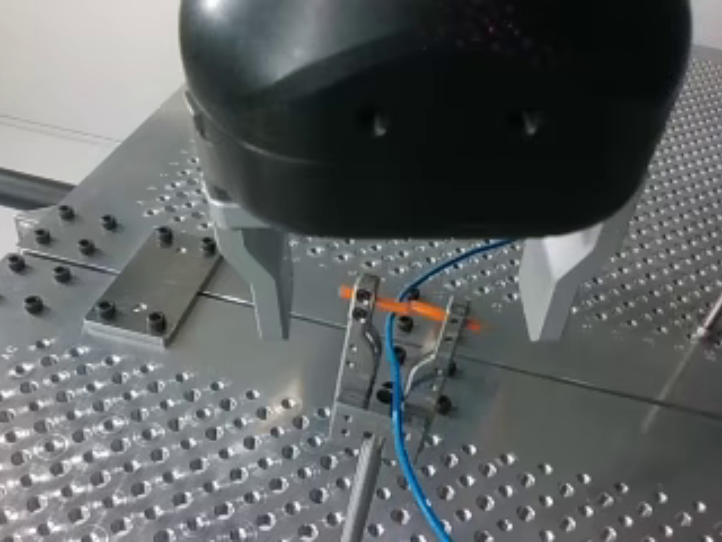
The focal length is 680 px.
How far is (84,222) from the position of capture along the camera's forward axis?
0.469 metres

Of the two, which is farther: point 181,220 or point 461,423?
point 181,220

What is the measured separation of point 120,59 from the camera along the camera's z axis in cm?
168.4

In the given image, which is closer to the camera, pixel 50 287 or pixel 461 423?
pixel 461 423

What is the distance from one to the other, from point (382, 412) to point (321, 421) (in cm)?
15.6

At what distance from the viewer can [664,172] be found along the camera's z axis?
2.105 feet

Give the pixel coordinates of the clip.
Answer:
(402, 366)

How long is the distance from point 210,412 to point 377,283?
0.645 feet

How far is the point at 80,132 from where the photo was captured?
1831mm

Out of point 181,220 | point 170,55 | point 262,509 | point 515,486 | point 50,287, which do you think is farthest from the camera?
point 170,55

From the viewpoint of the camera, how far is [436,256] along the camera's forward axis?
0.493 metres

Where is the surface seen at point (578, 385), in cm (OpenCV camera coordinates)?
(13.1, 6.9, 41.2)

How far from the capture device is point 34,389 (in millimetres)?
358

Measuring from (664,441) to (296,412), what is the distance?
0.206 metres

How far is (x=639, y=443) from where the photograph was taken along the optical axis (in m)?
0.379

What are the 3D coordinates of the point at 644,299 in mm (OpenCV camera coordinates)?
(200, 20, 487)

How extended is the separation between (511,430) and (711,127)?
522mm

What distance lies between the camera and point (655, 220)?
57.3cm
